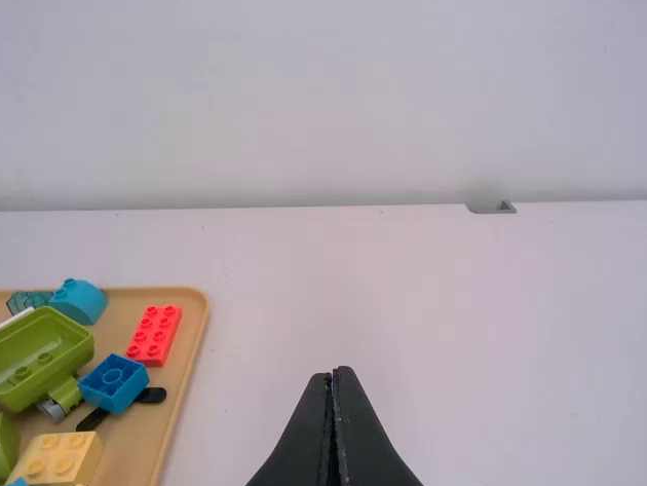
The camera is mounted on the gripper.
**Question:** I want to know how far the surface at (449,377) is from the camera.
**Answer:** 321 mm

**Question:** Depth to the surface at (341,239), please.
**Answer:** 494 mm

**Question:** What's the length of the vector from the surface at (449,377) to the surface at (341,239)?
**Answer:** 222 mm

**Question:** Distance of the surface at (528,411) from the lens?
**Answer:** 294 mm

**Question:** By what amount is the surface at (468,141) deeper than the surface at (211,20)?
**Answer:** 82 mm

**Question:** What depth does the camera see the surface at (200,347) at?
**Answer:** 351 mm

**Question:** Let me know the depth of the surface at (71,439).
**Answer:** 255 mm

